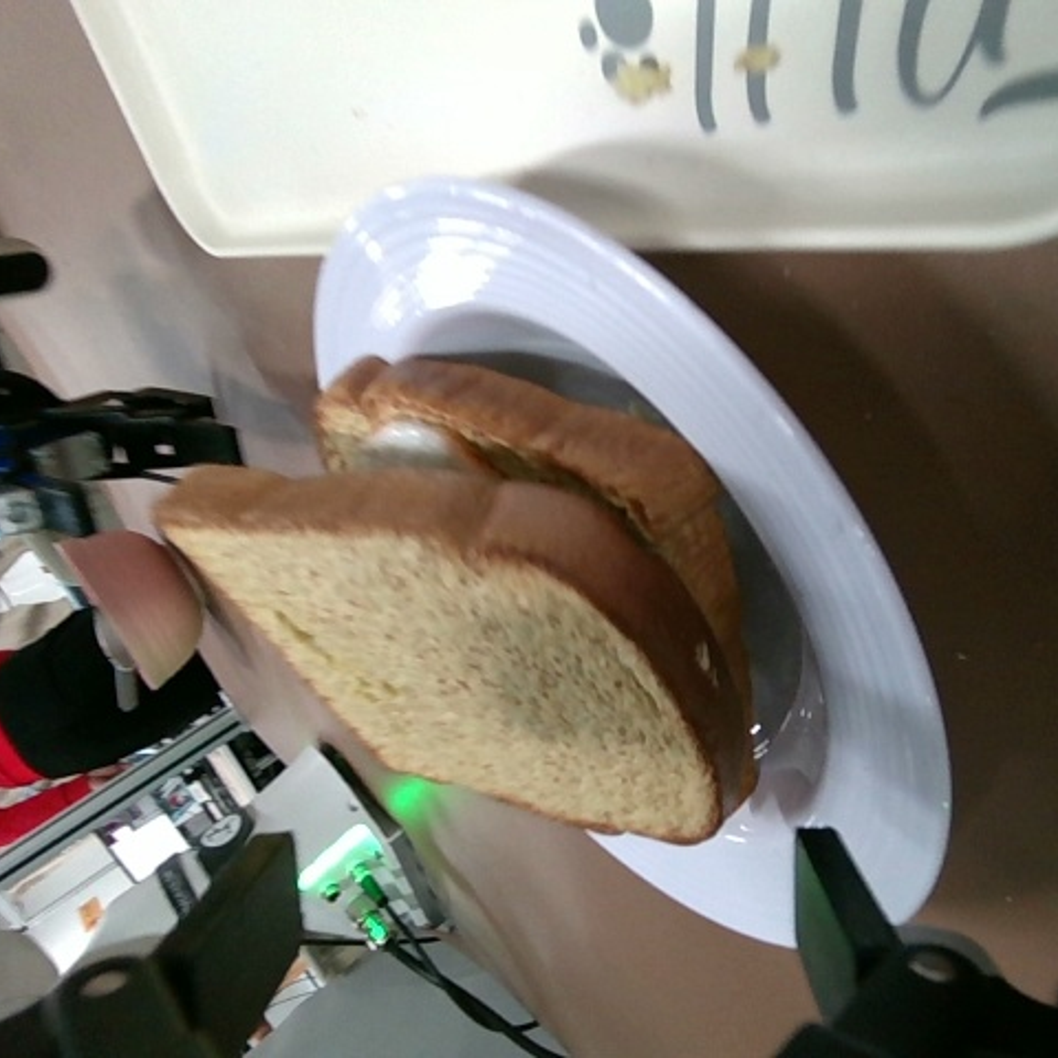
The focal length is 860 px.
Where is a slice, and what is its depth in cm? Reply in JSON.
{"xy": [483, 622], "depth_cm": 17.8}
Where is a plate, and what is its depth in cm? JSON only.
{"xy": [446, 265], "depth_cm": 18.6}
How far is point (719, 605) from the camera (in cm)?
17.9
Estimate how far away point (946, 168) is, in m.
0.124
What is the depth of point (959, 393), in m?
0.146
